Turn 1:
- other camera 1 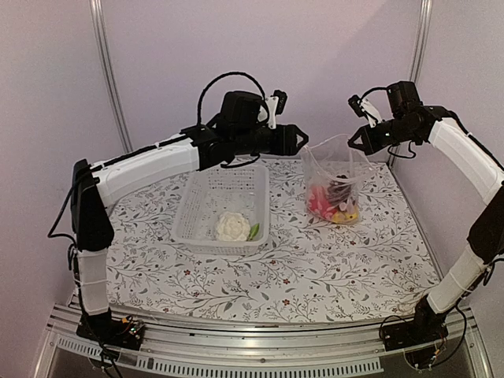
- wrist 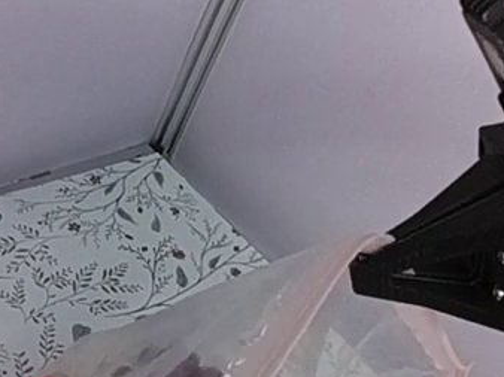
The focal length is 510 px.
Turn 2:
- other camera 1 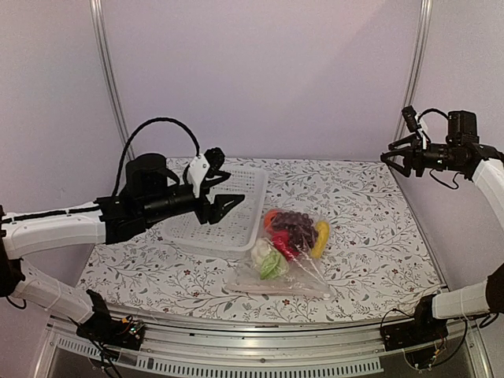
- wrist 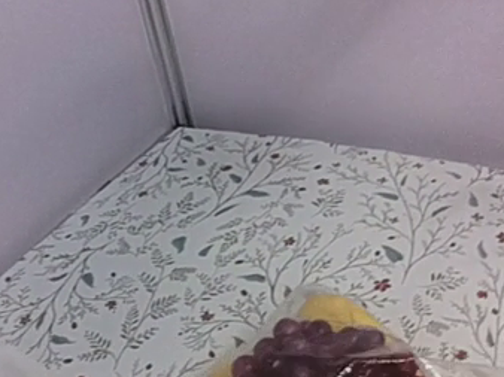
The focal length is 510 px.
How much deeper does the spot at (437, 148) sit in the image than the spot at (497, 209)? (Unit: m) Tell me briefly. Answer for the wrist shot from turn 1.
About 0.372 m further away.
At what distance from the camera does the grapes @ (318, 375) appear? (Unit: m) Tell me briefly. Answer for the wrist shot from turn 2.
0.313 m.
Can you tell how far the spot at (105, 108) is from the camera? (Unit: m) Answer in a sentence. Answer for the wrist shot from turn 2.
Its depth is about 0.769 m.
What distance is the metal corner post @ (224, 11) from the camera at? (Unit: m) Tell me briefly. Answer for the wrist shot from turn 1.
About 0.643 m.
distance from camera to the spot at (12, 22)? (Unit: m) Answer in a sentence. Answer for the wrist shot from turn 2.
It's about 0.591 m away.
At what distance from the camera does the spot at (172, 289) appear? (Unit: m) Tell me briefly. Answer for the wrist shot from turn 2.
Looks like 0.542 m.
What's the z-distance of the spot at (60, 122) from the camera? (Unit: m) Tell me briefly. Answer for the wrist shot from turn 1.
About 0.579 m from the camera.
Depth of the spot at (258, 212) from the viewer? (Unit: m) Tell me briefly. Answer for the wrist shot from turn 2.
Looks like 0.641 m.
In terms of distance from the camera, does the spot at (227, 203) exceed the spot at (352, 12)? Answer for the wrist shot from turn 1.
yes
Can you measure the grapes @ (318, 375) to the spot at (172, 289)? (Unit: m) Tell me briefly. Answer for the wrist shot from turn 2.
Around 0.264 m.
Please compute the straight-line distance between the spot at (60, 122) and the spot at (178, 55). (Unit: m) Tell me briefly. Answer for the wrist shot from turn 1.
0.189 m
